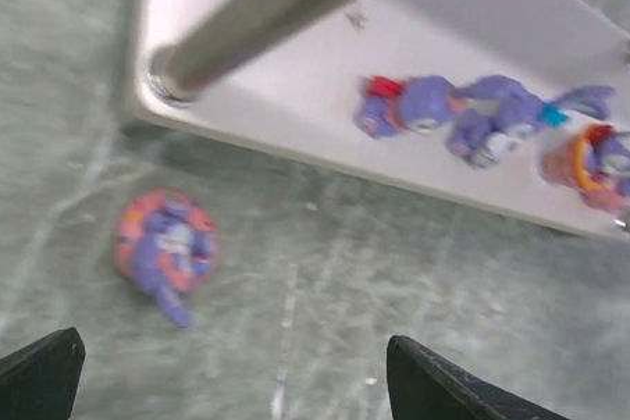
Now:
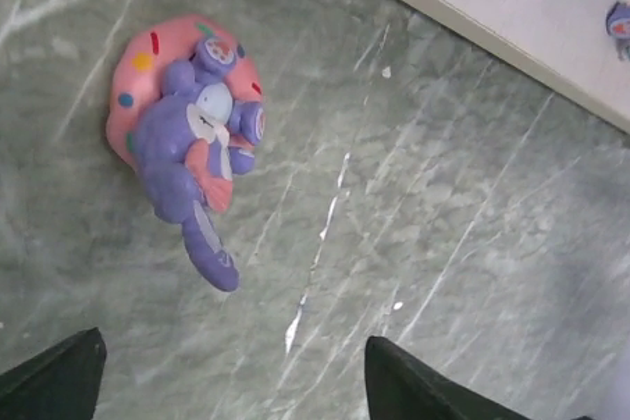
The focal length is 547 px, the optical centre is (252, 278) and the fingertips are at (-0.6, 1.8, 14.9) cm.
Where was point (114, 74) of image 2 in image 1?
[118, 228]
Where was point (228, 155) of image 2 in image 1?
[189, 261]
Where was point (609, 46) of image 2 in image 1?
[460, 163]
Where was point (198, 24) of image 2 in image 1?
[166, 193]
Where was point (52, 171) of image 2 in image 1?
[84, 290]
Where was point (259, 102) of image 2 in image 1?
[210, 231]
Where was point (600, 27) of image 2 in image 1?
[445, 152]
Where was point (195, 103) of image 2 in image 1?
[163, 233]
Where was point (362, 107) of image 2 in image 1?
[297, 231]
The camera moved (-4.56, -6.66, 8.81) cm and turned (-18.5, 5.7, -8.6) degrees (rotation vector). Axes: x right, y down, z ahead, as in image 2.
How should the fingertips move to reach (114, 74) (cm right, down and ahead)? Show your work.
Same point in image 1: (118, 228)
Lens distortion: small
With the camera's turn undone = (118, 228) rotated by (18.5, -5.7, 8.6) degrees = (67, 6)
Parallax in y = 6 - 74 = -68 px
Pixels from centre = 6 - 278 = -272 px
Depth = (focal length * move down - pixels from centre * move ahead) / parallax = (547 * (-6.66) - (-272) * 8.81) / (-68) = (-3643.02 - (-2396.32)) / (-68) = -1246.7 / (-68) = 18.3 cm
Right of the camera = (x - centre x) * depth / focal length = (114 - 252) * 18.3 / 547 = -4.6 cm
Down from the camera = (y - centre y) * depth / focal length = (74 - 278) * 18.3 / 547 = -6.8 cm
From the fingertips = (right, down, depth) - fingertips = (-4.6, -6.8, 18.3) - (-0.6, 1.8, 14.9) = (-4.0, -8.6, 3.4) cm
Between the fingers? no
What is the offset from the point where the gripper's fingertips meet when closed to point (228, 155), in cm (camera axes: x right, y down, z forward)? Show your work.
Same point in image 1: (189, 261)
Lens distortion: small
With the camera's turn undone = (189, 261) rotated by (18.5, -5.7, 8.6) degrees = (144, 60)
Parallax in y = 60 - 155 = -95 px
Pixels from centre = 60 - 278 = -218 px
Depth = (focal length * move down - pixels from centre * move ahead) / parallax = (547 * (-6.66) - (-218) * 8.81) / (-95) = (-3643.02 - (-1920.58)) / (-95) = -1722.44 / (-95) = 18.1 cm
Right of the camera = (x - centre x) * depth / focal length = (228 - 252) * 18.1 / 547 = -0.8 cm
Down from the camera = (y - centre y) * depth / focal length = (155 - 278) * 18.1 / 547 = -4.1 cm
From the fingertips = (right, down, depth) - fingertips = (-0.8, -4.1, 18.1) - (-0.6, 1.8, 14.9) = (-0.2, -5.9, 3.2) cm
Between the fingers? no
